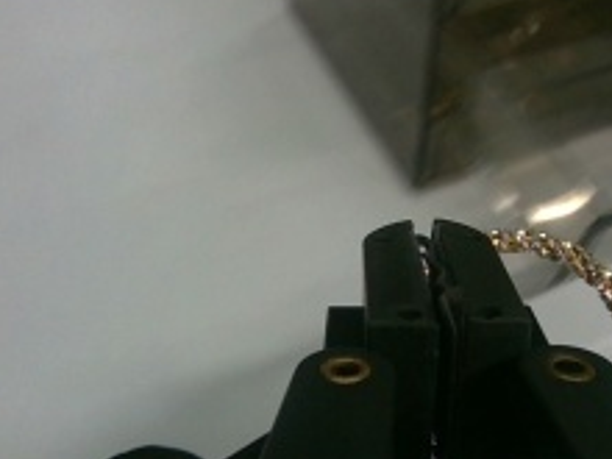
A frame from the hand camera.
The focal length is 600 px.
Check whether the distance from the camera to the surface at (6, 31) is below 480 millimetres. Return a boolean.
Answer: true
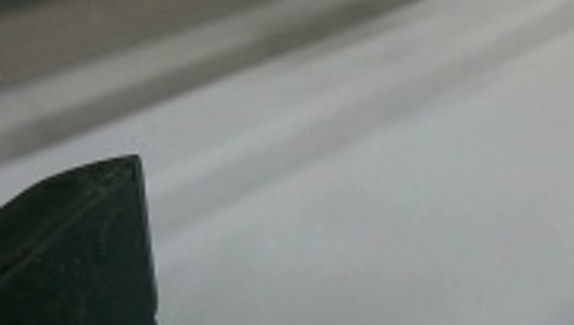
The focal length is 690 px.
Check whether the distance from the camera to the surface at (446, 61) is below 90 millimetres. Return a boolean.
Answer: false
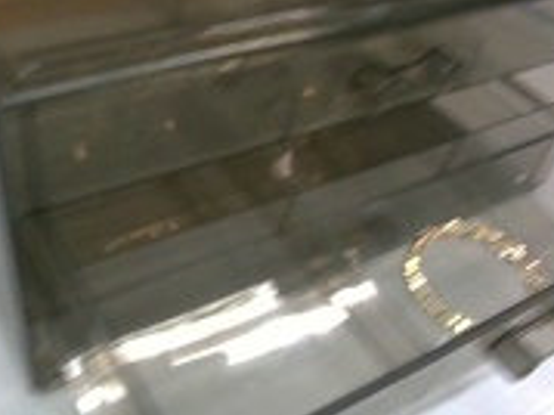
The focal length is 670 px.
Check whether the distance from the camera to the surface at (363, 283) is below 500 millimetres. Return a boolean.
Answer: true
